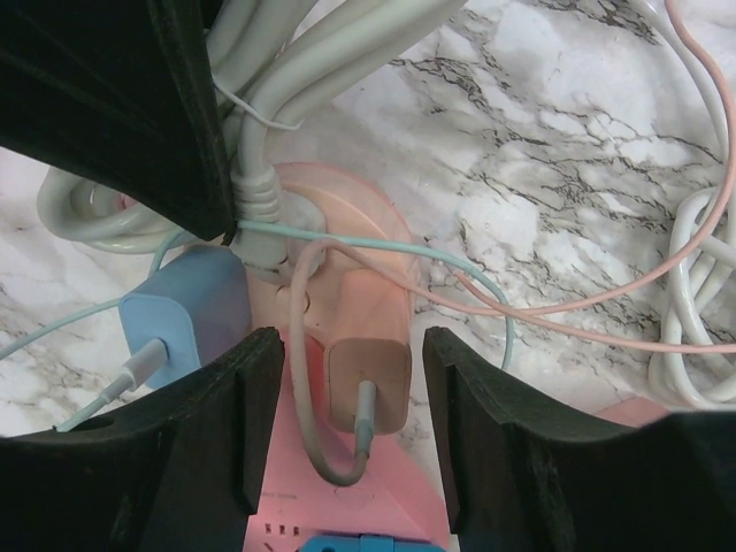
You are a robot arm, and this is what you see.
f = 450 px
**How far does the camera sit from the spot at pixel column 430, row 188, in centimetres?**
23.1 centimetres

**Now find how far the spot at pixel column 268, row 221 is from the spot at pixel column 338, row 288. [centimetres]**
4.8 centimetres

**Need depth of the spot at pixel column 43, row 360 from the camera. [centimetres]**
24.2 centimetres

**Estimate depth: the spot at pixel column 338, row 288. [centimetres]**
17.7 centimetres

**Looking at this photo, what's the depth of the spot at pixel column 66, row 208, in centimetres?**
14.3 centimetres

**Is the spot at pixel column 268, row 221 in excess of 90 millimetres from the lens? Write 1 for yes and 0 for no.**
1

